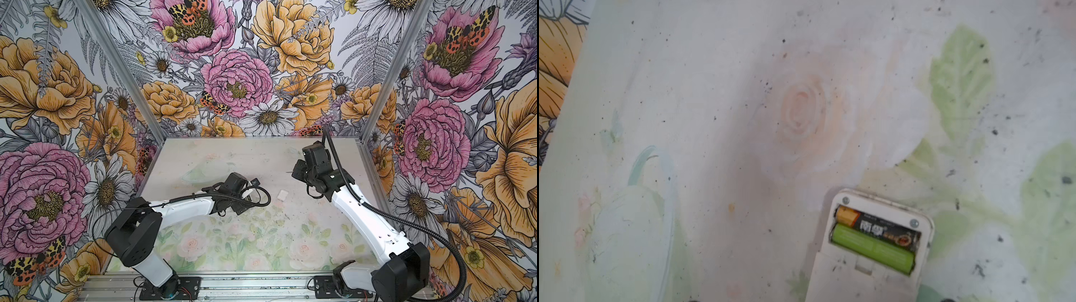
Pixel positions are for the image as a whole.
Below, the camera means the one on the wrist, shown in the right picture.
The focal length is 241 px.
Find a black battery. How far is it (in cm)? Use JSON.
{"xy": [886, 227], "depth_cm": 12.7}
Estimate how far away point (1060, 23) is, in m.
0.10
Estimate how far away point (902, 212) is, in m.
0.12
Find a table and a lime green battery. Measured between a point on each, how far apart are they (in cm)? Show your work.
Table: pixel (709, 120), depth ≈ 19.8 cm
Lime green battery: pixel (873, 250), depth ≈ 12.6 cm
Gap in the image plane ≈ 14.3 cm
Depth gap = 19.8 - 12.6 = 7.2 cm
Straight-line distance = sqrt(gap in the image plane^2 + depth gap^2) = sqrt(14.3^2 + 7.2^2) = 16.0 cm
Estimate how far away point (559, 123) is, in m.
0.32
